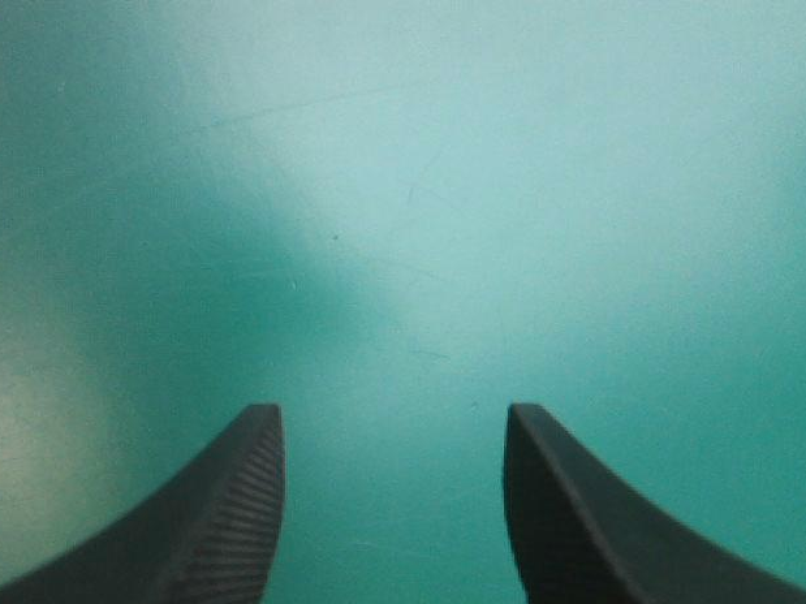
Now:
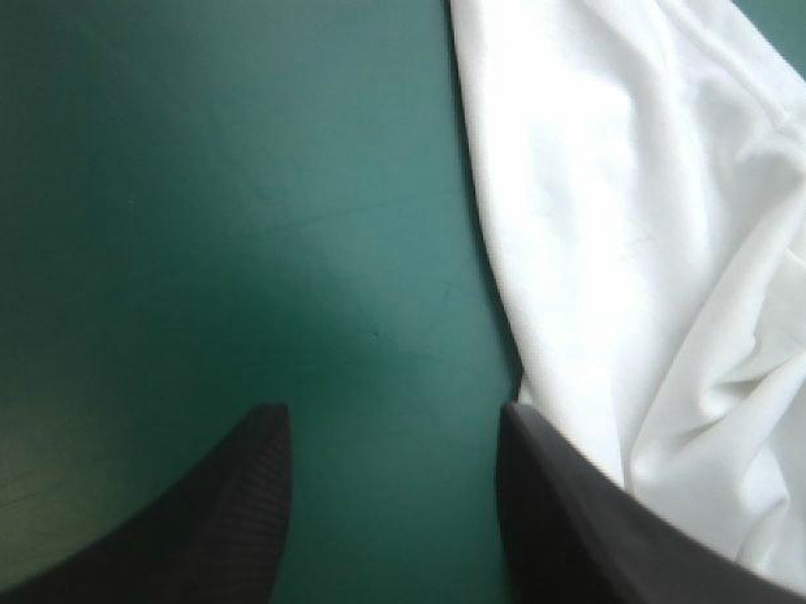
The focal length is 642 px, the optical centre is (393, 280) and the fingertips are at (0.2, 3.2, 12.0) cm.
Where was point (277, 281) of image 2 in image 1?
[228, 180]
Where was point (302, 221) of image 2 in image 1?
[254, 114]
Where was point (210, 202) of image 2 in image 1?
[148, 89]
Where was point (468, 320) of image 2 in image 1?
[434, 225]
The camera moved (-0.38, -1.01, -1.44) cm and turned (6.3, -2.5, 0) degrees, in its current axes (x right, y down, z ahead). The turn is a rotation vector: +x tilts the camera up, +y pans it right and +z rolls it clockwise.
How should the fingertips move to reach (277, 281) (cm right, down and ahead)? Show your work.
Match in image 1: (228, 180)
Lens distortion: small
Corrected for the turn = (228, 180) rotated by (-6.3, 2.5, 0) degrees = (259, 252)
Parallax in y = 252 - 281 = -29 px
Pixels from centre = 252 - 280 = -28 px
Depth = (focal length × move down - pixels from centre × move ahead) / parallax = (642 × (-1.01) - (-28) × (-1.44)) / (-29) = (-648.42 - 40.32) / (-29) = -688.74 / (-29) = 23.7 cm
Right of the camera = (x - centre x) × depth / focal length = (277 - 393) × 23.7 / 642 = -4.3 cm
Down from the camera = (y - centre y) × depth / focal length = (281 - 280) × 23.7 / 642 = 0.0 cm
From the fingertips = (right, down, depth) - fingertips = (-4.3, 0.0, 23.7) - (0.2, 3.2, 12.0) = (-4.5, -3.2, 11.7) cm
Between the fingers? no
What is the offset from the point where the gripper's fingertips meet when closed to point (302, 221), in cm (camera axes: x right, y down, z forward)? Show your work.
Match in image 1: (254, 114)
Lens distortion: small
Corrected for the turn = (254, 114) rotated by (-6.3, 2.5, 0) degrees = (286, 189)
Parallax in y = 189 - 221 = -32 px
Pixels from centre = 189 - 280 = -91 px
Depth = (focal length × move down - pixels from centre × move ahead) / parallax = (642 × (-1.01) - (-91) × (-1.44)) / (-32) = (-648.42 - 131.04) / (-32) = -779.46 / (-32) = 24.4 cm
Right of the camera = (x - centre x) × depth / focal length = (302 - 393) × 24.4 / 642 = -3.5 cm
Down from the camera = (y - centre y) × depth / focal length = (221 - 280) × 24.4 / 642 = -2.2 cm
From the fingertips = (right, down, depth) - fingertips = (-3.5, -2.2, 24.4) - (0.2, 3.2, 12.0) = (-3.7, -5.4, 12.4) cm
Between the fingers? no
